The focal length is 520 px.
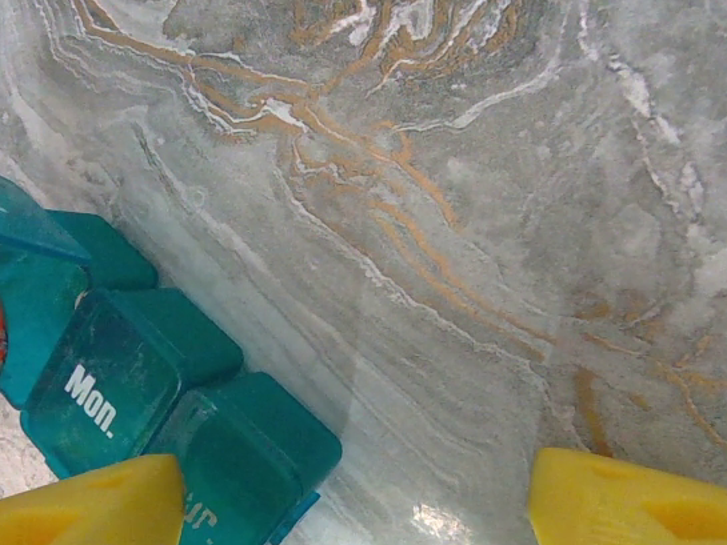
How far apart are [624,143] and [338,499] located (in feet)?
0.287

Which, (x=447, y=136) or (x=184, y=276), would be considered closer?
(x=447, y=136)

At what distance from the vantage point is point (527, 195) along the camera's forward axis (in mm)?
93

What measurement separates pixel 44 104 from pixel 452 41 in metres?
0.106

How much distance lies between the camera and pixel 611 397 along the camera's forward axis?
0.090 m

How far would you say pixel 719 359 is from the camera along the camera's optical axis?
8.4 centimetres

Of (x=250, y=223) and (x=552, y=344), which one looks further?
(x=250, y=223)

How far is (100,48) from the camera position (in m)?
0.126

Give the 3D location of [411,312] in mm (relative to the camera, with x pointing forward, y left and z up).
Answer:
(101, -9, -8)

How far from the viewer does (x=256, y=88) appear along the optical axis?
0.365ft

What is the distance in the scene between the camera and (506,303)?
0.095 metres

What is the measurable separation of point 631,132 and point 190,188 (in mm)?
90

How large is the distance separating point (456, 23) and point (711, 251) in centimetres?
5.9

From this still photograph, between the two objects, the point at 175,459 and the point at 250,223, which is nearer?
the point at 175,459

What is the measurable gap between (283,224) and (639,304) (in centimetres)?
6.9

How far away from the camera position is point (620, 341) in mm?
89

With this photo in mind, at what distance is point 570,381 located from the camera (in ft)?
0.302

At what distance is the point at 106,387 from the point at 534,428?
8.0 cm

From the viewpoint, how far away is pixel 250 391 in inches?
3.94

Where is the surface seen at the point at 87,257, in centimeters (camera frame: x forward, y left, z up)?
(9.8, 5.3, 0.3)

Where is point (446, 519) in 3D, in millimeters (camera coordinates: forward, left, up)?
(101, -16, -48)
